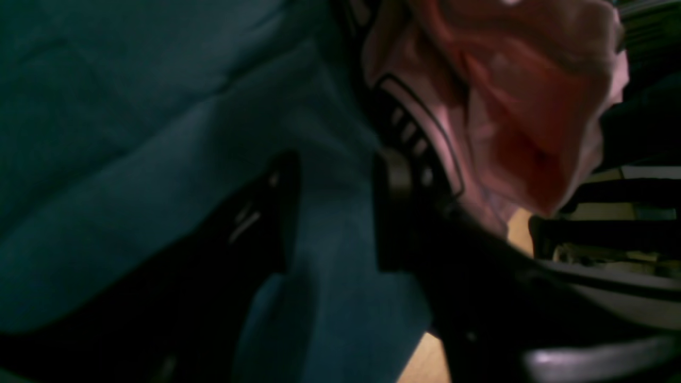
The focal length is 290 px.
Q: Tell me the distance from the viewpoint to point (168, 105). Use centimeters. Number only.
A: 10.8
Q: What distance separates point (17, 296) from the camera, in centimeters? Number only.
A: 8.8
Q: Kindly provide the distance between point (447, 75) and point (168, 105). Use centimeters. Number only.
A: 12.9
